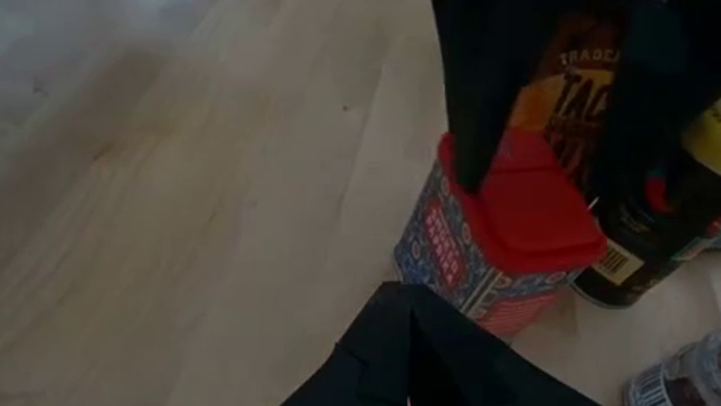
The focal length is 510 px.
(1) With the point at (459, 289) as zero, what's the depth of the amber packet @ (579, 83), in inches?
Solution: 1.7 inches
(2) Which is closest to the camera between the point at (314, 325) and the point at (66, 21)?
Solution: the point at (314, 325)
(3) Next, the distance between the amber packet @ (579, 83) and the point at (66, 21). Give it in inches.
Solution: 12.2 inches
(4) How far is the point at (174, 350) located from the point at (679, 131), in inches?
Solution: 8.3 inches
